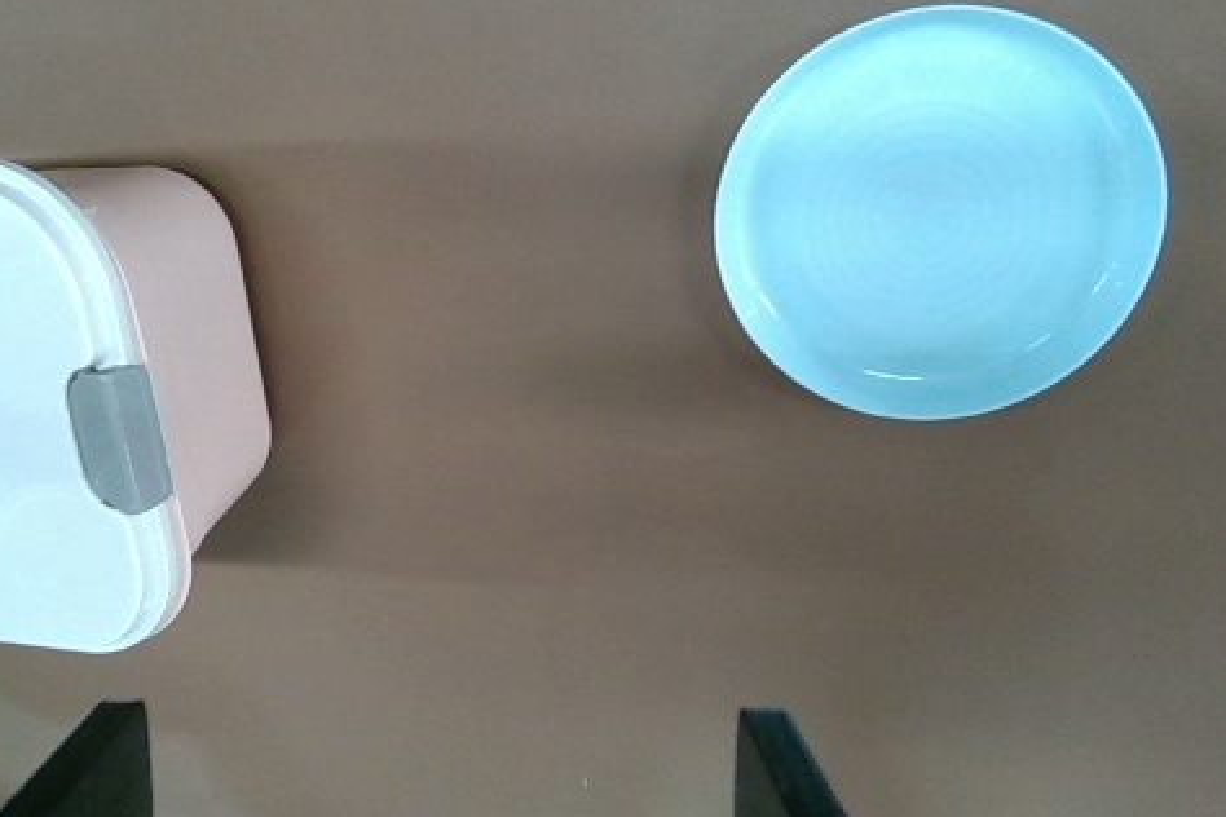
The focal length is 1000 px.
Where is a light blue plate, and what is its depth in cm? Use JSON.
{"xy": [940, 221], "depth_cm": 44.6}
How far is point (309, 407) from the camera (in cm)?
58.3
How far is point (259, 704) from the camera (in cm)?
68.7
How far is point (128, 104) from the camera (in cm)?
54.3
